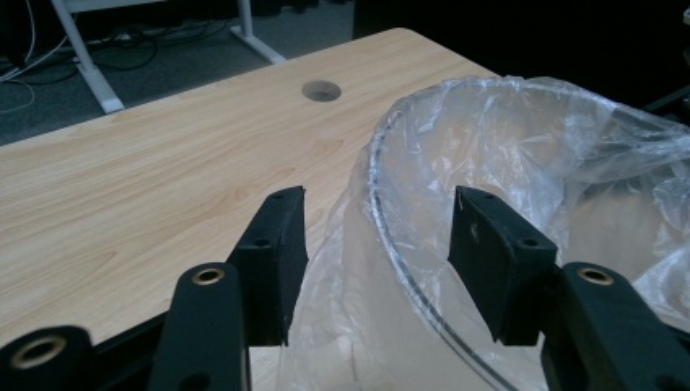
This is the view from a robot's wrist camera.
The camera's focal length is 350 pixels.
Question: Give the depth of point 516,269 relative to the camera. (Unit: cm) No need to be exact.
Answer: I'd estimate 7 cm.

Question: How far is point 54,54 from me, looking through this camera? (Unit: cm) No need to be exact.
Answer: Roughly 154 cm.

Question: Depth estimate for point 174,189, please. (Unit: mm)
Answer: Maybe 313 mm.

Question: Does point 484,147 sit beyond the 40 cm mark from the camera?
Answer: No

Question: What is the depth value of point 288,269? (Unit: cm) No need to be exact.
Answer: Roughly 8 cm.

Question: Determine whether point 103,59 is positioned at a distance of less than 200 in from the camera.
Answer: Yes

